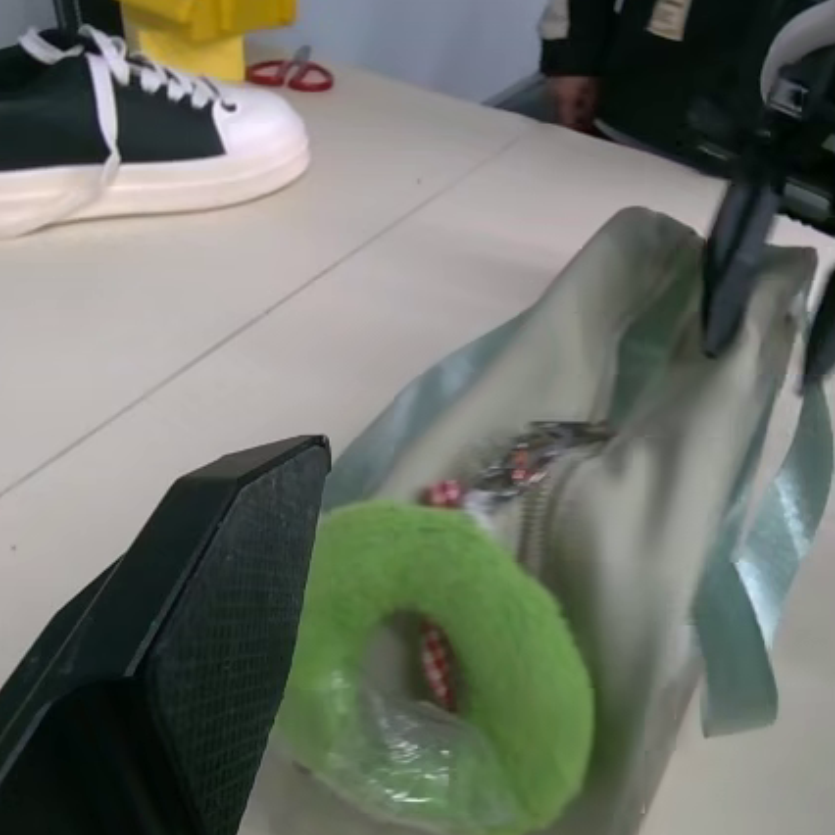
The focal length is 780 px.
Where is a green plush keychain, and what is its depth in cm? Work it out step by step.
Pixel: (491, 783)
Endpoints: (417, 826), (478, 525)
Apparent span = sqrt((478 - 417)^2 + (826 - 525)^2) = 307 px
Real span: about 6.3 cm
Distance = focal length * real span / apparent span = 780 * 6.3 / 307 = 16.0 cm
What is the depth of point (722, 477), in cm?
21.0
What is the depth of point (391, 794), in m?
0.158
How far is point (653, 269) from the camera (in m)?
0.274
